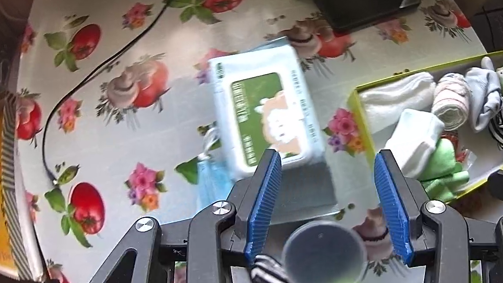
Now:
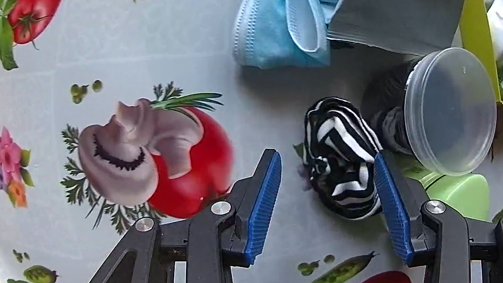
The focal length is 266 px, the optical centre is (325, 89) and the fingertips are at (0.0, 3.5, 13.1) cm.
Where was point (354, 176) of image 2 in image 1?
out of view
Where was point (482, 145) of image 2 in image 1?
[362, 270]
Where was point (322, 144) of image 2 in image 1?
[255, 280]
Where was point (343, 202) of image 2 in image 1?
out of view
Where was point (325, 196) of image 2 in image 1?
out of view
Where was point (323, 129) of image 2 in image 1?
[253, 273]
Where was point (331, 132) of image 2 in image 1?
[257, 275]
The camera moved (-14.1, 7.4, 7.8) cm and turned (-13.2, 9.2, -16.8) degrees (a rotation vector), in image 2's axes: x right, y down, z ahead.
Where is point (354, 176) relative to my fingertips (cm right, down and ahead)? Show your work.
Same point in image 1: out of view, so can't triangulate
Depth ≈ 13.9 cm
Right of the camera ≈ 1.6 cm
Down from the camera ≈ 4.7 cm
From the fingertips = (right, down, depth) - fingertips = (1.6, 4.7, 13.9) - (0.0, 3.5, 13.1) = (1.6, 1.2, 0.8) cm
If I closed now, would that point be between the fingertips? maybe
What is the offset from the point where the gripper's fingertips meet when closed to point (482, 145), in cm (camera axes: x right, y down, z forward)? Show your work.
Same point in image 1: (362, 270)
Lens distortion: too large to triangulate
Depth ≈ 13.6 cm
Right of the camera ≈ 9.4 cm
Down from the camera ≈ 3.3 cm
From the fingertips = (right, down, depth) - fingertips = (9.4, 3.3, 13.6) - (0.0, 3.5, 13.1) = (9.4, -0.2, 0.5) cm
If I closed now, would that point be between the fingertips? no
